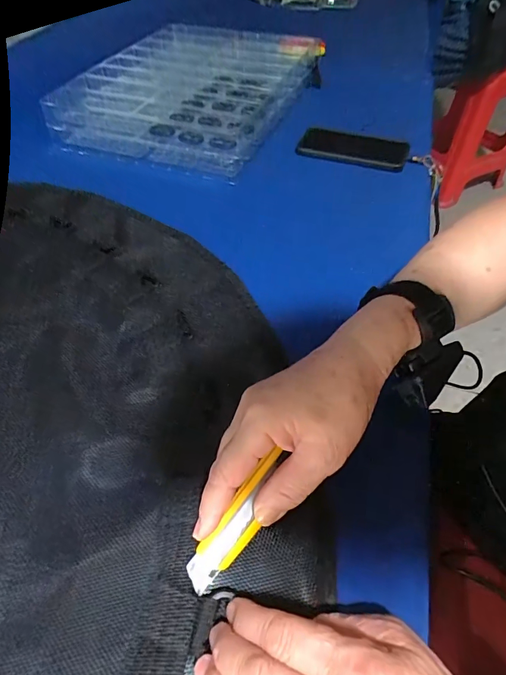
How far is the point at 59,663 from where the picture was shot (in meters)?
0.238

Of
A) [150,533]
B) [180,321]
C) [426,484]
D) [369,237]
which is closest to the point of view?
[150,533]

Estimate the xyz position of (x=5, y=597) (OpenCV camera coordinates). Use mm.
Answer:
(-175, 184, 269)

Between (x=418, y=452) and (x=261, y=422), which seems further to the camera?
(x=418, y=452)

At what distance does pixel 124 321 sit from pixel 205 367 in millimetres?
110

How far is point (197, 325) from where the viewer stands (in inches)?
15.22

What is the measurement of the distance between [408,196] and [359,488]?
47.4 cm

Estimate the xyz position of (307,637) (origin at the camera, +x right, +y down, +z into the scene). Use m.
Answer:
(0.029, 0.157, 0.199)

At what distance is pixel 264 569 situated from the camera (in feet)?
0.877

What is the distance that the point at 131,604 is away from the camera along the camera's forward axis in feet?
0.820

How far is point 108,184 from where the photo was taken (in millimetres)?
651

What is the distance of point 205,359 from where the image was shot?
0.360m

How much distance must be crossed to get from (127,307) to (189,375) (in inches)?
4.57

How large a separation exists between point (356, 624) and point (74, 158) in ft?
2.326

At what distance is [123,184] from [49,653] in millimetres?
616

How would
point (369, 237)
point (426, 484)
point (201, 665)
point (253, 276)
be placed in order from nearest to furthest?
1. point (201, 665)
2. point (426, 484)
3. point (369, 237)
4. point (253, 276)

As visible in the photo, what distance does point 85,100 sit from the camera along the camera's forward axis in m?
0.613

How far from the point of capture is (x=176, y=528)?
276 millimetres

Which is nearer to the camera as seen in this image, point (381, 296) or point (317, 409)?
point (317, 409)

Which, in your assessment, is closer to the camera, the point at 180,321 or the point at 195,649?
the point at 195,649

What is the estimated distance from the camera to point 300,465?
0.241m

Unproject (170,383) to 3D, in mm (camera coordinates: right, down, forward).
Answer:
(-75, 42, 348)

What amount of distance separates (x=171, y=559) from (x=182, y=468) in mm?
61
